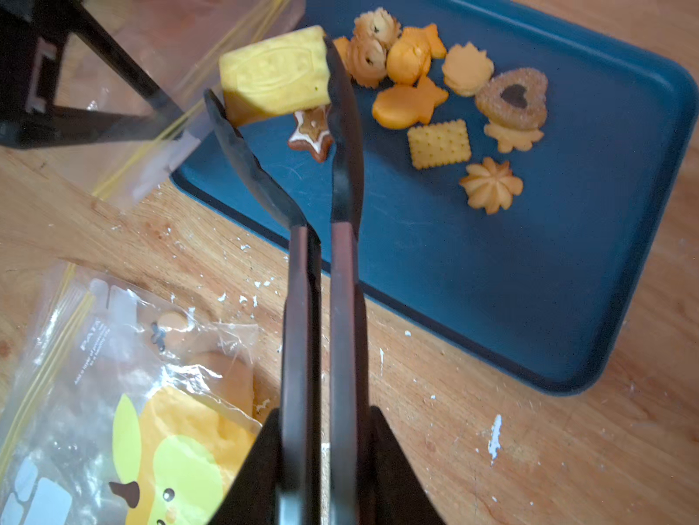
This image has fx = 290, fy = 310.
After turning this image a quarter turn counterclockwise, is the cookie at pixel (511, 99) below or above the yellow rectangular biscuit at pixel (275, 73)? above
When shrinking the frame from the right edge only, which survives the crop longest, the cookie or the yellow rectangular biscuit? the yellow rectangular biscuit
